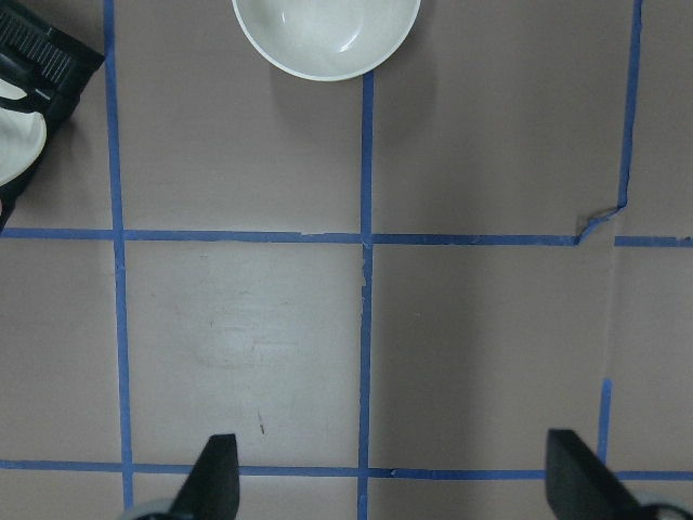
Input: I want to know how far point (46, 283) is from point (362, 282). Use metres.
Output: Somewhere around 0.312 metres.
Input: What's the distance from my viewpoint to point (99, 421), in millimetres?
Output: 512 millimetres.
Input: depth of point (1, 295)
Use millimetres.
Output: Point (1, 295) sits about 497 millimetres away.
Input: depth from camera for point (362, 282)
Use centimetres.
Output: It's roughly 49.2 centimetres from the lens.
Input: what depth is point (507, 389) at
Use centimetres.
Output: Estimated at 50.2 centimetres.
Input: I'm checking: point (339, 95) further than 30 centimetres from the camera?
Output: Yes
